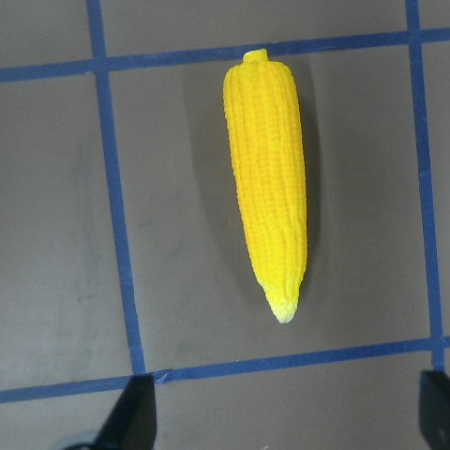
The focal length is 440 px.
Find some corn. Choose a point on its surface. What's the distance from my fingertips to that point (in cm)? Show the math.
Where the fingertips would meet: pixel (284, 383), depth ≈ 16.0 cm
Corn: pixel (268, 179), depth ≈ 29.1 cm
Forward = object depth - fingertip depth = 29.1 - 16.0 = 13.1 cm
Right of the fingertips ≈ -0.1 cm
Down from the fingertips ≈ -8.9 cm
Straight-line distance = sqrt(forward^2 + right^2 + down^2) = sqrt(13.1^2 + (-0.1)^2 + (-8.9)^2) = 15.8 cm
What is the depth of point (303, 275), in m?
0.31
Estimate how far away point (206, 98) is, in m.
0.33
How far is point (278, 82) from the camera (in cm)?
28.7
